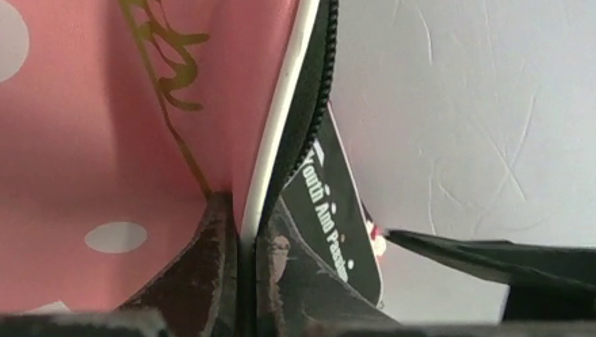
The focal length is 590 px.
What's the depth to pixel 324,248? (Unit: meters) 0.646 m
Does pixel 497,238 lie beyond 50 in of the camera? no
